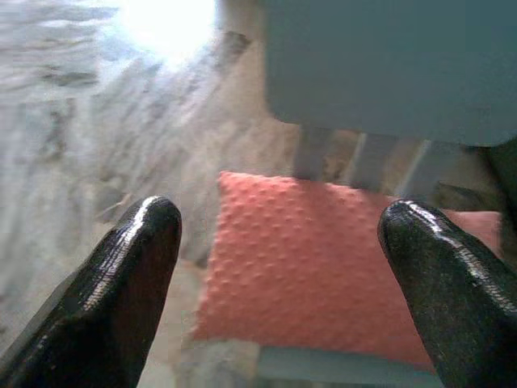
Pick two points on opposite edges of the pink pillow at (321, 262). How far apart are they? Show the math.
Real size: about 21.9 cm
Endpoints: (312, 347), (331, 185)
Size in pixels = sqrt((331 - 312)^2 + (347 - 185)^2) = 163 px
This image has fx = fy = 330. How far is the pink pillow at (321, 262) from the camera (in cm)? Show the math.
Depth = focal length * real size / size in pixels = 330 * 21.9 / 163 = 44.3 cm
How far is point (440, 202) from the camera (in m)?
0.925
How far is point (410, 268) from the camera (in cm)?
8.6
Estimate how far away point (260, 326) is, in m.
0.410
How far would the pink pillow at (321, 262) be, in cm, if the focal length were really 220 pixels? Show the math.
Depth = focal length * real size / size in pixels = 220 * 21.9 / 163 = 29.6 cm
